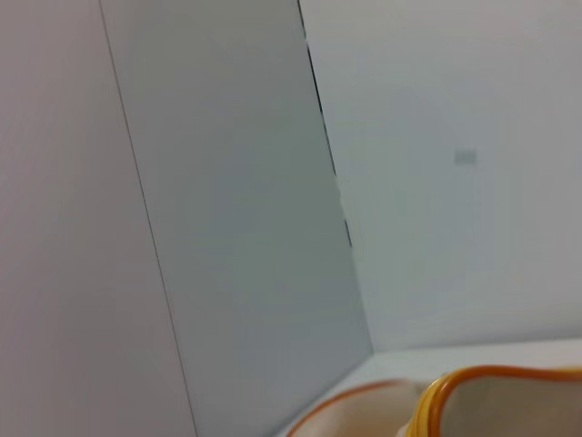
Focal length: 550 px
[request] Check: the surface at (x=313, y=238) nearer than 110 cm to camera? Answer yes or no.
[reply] Yes.
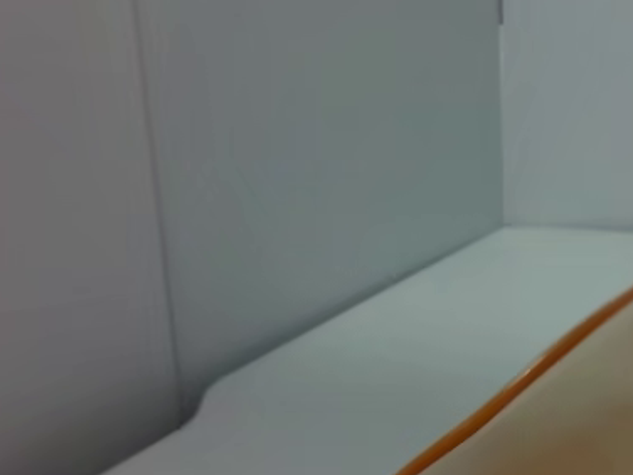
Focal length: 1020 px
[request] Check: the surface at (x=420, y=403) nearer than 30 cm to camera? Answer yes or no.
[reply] No.
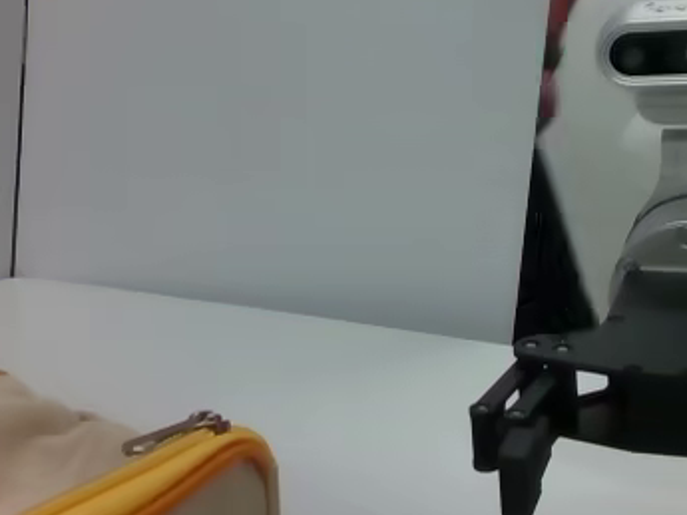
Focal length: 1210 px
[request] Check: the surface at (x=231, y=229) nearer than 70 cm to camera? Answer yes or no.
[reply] No.
